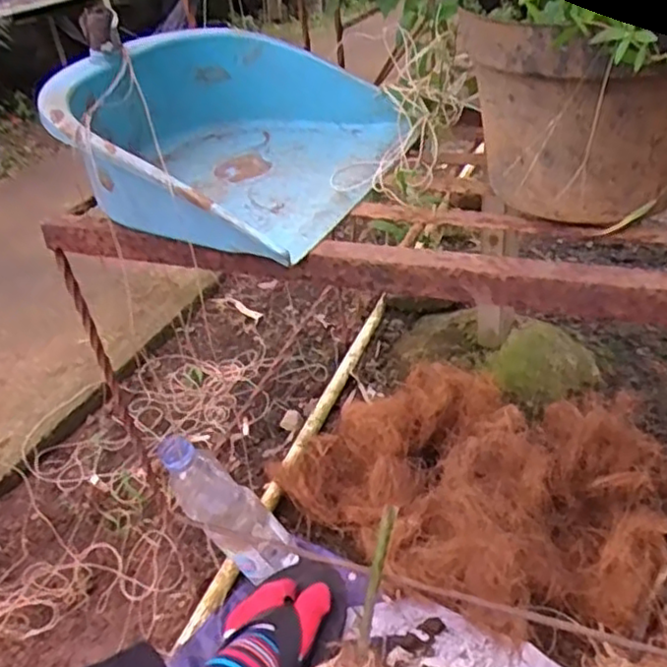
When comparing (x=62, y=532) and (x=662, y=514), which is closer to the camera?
(x=662, y=514)

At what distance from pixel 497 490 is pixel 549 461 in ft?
0.22

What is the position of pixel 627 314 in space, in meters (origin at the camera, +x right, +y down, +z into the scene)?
(0.165, -0.011, 0.384)

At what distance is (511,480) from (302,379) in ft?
1.30

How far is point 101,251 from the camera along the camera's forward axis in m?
0.51

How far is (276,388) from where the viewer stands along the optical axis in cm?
108.5

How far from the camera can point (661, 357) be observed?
1.05m

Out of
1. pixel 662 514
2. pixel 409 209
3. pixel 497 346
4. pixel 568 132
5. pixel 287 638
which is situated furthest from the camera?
pixel 497 346

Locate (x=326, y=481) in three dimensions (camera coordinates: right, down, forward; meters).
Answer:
(-0.009, 0.185, 0.853)

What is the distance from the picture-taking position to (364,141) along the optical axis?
1.934 feet

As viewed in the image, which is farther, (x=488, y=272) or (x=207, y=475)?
(x=207, y=475)

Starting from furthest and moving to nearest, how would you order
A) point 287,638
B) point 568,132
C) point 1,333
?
point 1,333, point 287,638, point 568,132

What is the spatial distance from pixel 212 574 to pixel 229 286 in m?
0.68

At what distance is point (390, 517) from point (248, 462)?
14.88 inches

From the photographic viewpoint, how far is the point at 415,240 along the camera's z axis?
0.46m

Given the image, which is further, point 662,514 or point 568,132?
point 662,514

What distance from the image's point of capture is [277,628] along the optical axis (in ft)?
2.20

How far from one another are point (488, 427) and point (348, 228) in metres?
0.45

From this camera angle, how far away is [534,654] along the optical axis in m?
0.70

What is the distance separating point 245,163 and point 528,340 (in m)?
0.61

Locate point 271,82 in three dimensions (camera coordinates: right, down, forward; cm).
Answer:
(-5.7, -23.0, 62.5)

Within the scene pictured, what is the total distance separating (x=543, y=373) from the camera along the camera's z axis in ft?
3.24

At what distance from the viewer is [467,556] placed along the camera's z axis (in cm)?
71.0
